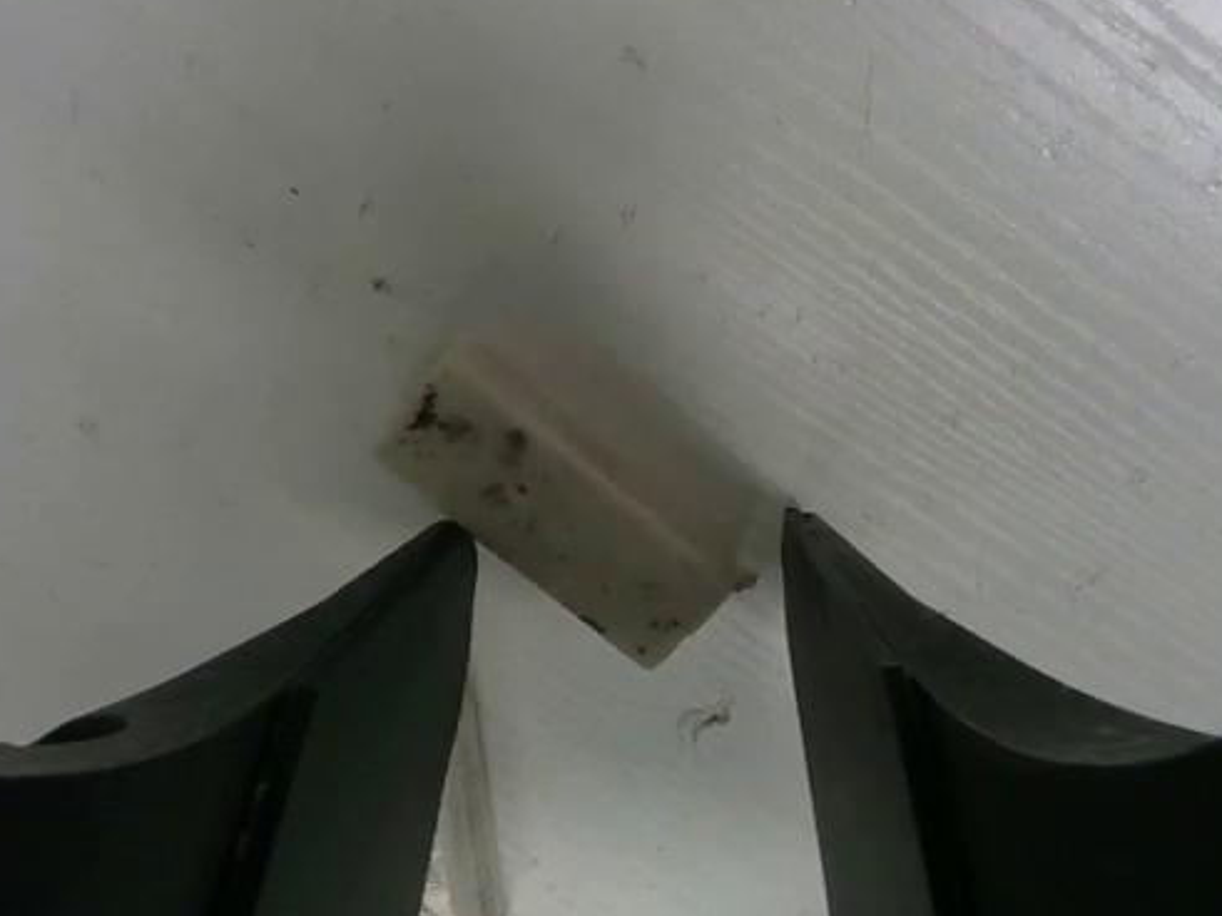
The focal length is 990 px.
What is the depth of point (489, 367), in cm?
14.4
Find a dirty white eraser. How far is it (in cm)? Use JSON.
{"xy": [571, 479], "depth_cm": 14.1}
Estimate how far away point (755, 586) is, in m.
0.155
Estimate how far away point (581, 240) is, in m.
0.138
